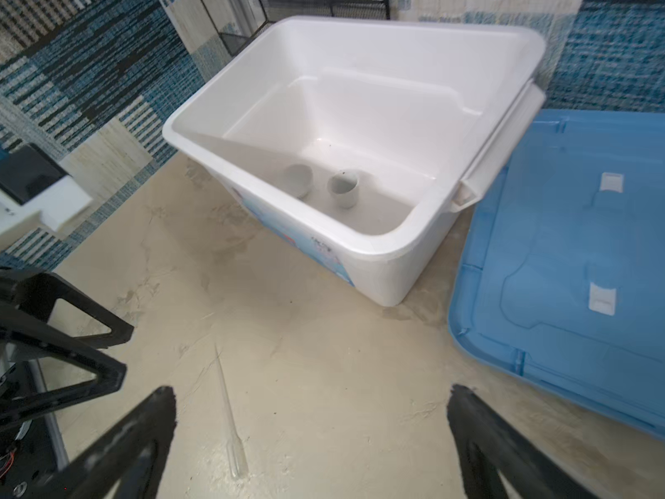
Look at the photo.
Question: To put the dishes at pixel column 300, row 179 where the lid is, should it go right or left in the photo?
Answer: right

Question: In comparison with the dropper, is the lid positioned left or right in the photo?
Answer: right

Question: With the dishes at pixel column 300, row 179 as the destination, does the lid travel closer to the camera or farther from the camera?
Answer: farther

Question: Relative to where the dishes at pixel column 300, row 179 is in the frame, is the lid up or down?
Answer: down

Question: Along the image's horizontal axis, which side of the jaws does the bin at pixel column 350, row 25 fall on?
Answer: right

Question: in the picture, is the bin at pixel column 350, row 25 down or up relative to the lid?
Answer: up

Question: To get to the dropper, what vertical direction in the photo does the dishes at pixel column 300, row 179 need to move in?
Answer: down

